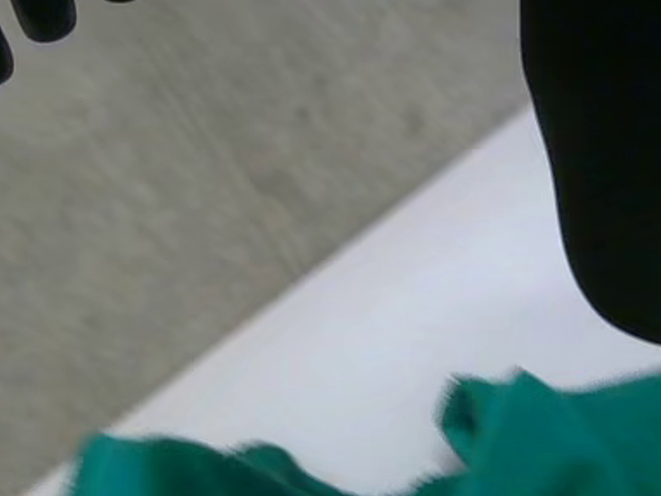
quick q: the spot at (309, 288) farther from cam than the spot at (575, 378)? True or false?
true
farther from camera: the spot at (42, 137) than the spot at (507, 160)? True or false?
false
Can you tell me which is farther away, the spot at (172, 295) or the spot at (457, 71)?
spot at (457, 71)
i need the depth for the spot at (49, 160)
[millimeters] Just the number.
632
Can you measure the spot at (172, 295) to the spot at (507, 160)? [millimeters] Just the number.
381
